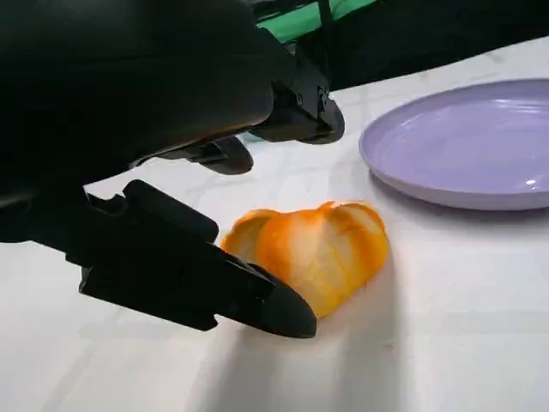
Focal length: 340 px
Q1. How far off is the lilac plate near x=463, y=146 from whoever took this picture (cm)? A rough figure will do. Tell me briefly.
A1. 30 centimetres from the camera.

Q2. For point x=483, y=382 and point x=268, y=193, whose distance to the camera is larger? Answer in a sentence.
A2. That's point x=268, y=193.

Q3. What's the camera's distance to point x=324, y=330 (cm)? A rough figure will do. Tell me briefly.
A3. Around 18 centimetres.

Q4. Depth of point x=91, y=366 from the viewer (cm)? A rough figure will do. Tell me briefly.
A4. 21 centimetres or so.

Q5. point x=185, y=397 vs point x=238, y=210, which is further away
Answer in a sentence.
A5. It would be point x=238, y=210.

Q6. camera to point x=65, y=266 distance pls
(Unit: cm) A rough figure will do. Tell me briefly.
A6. Roughly 33 centimetres from the viewpoint.

